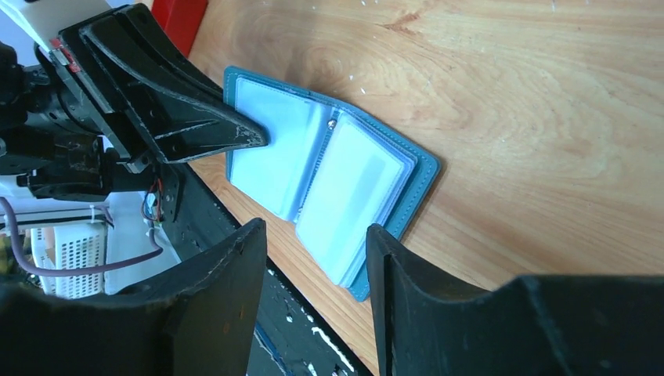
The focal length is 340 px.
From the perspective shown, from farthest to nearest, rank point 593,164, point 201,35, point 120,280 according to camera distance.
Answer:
1. point 120,280
2. point 201,35
3. point 593,164

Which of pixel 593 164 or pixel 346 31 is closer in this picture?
pixel 593 164

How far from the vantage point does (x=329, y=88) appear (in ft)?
0.767

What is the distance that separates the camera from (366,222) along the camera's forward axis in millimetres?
198

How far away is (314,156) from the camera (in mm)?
227

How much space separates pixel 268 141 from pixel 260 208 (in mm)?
85

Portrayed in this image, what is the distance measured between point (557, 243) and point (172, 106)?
0.784ft

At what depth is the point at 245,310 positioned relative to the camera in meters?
0.121

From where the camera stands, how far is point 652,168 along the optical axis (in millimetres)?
117

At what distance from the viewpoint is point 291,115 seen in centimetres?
22.2

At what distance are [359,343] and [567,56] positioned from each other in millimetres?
196

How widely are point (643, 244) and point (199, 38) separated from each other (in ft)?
1.383

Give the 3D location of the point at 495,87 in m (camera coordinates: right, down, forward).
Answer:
(0.077, -0.046, 0.154)

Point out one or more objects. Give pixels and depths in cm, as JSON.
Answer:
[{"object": "sleeves", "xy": [352, 197], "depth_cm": 20.5}]

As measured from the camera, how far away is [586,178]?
130mm

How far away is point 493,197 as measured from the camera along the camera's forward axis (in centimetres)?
15.6

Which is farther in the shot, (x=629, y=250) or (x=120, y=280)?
(x=120, y=280)

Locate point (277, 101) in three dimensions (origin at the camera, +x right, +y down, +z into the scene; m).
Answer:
(-0.033, -0.055, 0.220)
